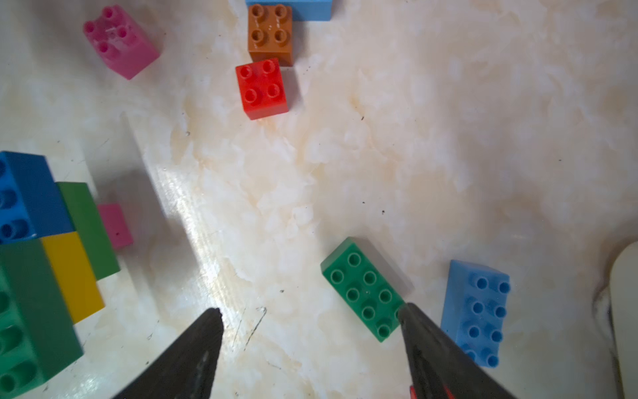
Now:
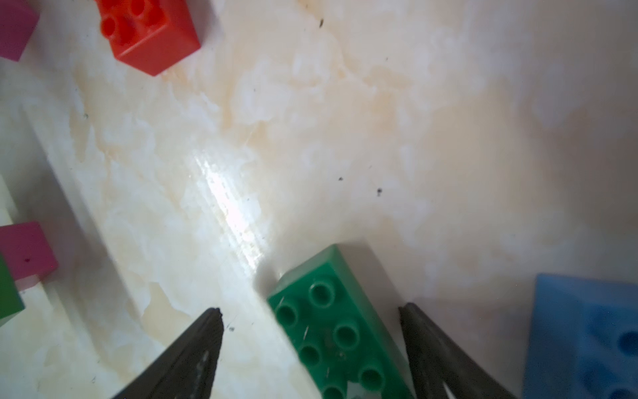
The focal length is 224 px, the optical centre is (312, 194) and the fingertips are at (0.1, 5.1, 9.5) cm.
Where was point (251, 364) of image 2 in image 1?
[293, 314]
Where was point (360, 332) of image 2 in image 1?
[376, 276]
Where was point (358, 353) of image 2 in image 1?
[376, 286]
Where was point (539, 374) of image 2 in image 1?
[449, 307]
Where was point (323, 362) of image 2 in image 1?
[360, 296]
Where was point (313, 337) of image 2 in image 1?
[350, 286]
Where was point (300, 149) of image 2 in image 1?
[342, 182]
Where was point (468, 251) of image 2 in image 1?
[422, 247]
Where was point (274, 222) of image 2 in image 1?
[321, 223]
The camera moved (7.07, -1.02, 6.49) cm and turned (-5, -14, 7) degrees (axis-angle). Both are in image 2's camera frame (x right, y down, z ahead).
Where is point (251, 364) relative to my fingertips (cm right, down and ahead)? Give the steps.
Match in image 1: (293, 314)
Lens distortion: small
Without the rotation = (293, 314) rotated by (5, 14, -7) degrees = (361, 290)
Parallax in x = 361 - 251 = 110 px
Pixels from centre = 361 - 312 = 49 px
Depth = (focal length * move right - pixels from centre * move ahead) / parallax = (224 * 7.07 - 49 * 6.49) / 110 = (1583.68 - 318.01) / 110 = 1265.67 / 110 = 11.5 cm
Right of the camera ≈ -3.1 cm
Down from the camera ≈ 8.2 cm
Offset = (right, down, depth) - fingertips = (-3.1, 8.2, 11.5) - (0.1, 5.1, 9.5) = (-3.2, 3.1, 2.0) cm
Between the fingers? no
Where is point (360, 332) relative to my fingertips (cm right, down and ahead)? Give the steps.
Match in image 1: (376, 276)
Lens distortion: small
Without the rotation = (376, 276) rotated by (5, 14, -7) degrees = (448, 250)
Parallax in x = 448 - 360 = 88 px
Pixels from centre = 448 - 312 = 136 px
Depth = (focal length * move right - pixels from centre * move ahead) / parallax = (224 * 7.07 - 136 * 6.49) / 88 = (1583.68 - 882.64) / 88 = 701.04 / 88 = 8.0 cm
Right of the camera ≈ 1.7 cm
Down from the camera ≈ 4.6 cm
Offset = (right, down, depth) - fingertips = (1.7, 4.6, 8.0) - (0.1, 5.1, 9.5) = (1.6, -0.5, -1.5) cm
Between the fingers? maybe
